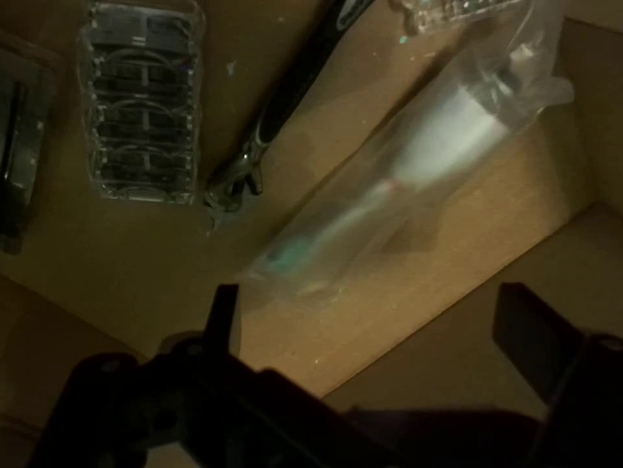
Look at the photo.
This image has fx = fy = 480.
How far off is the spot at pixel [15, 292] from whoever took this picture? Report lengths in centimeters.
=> About 24.0 centimeters from the camera.
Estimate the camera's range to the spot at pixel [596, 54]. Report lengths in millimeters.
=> Estimated at 188 millimeters.
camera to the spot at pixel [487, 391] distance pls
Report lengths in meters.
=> Its depth is about 0.234 meters.
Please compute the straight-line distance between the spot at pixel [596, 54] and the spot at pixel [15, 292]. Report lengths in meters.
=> Roughly 0.284 meters in a straight line.
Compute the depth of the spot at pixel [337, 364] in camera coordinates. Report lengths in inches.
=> The depth is 11.5 inches.
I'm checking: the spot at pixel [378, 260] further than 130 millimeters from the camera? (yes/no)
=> yes
